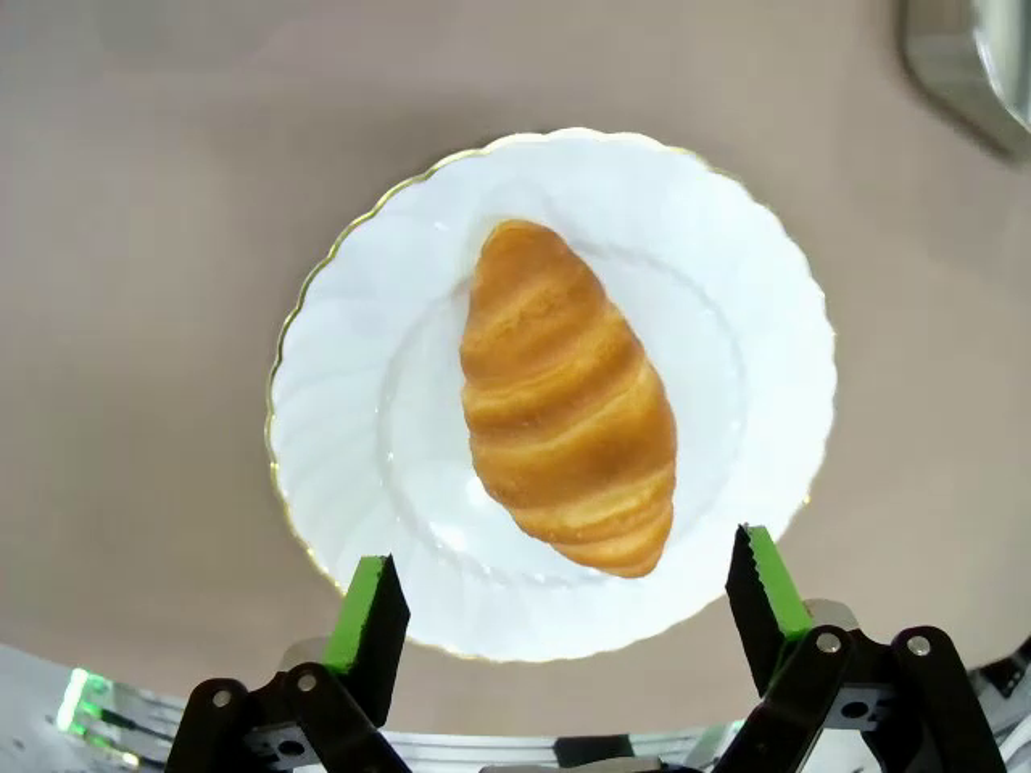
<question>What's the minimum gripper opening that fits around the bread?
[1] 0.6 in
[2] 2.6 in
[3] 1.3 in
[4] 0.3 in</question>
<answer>[2] 2.6 in</answer>
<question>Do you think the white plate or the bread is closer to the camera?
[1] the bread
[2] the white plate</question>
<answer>[1] the bread</answer>
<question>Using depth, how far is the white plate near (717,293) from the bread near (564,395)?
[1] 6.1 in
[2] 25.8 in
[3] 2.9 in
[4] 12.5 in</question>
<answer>[3] 2.9 in</answer>
